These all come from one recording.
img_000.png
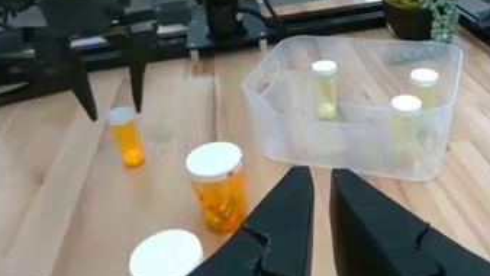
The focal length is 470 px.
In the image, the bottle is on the right.
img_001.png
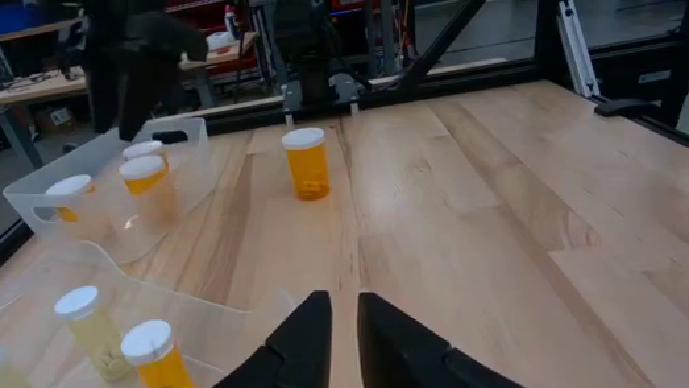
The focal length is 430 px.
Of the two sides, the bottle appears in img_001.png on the left.
